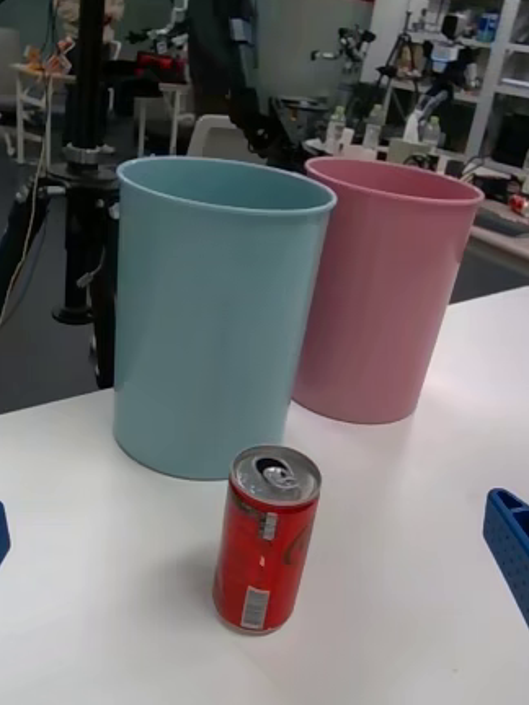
Tell me how far into the scene the can seen at (266, 540) sits, measured from the camera. Roughly is fine. Reply in plain English. Answer 'NOT_FOUND' if you can't see it.

Its depth is about 35 cm.

Compute the norm of the vector from the surface at (110, 656) to the blue bin seen at (213, 315). Roughly is fine. Reply in plain English. Answer 'NOT_FOUND' if you can't see it.

Straight line: 22 cm.

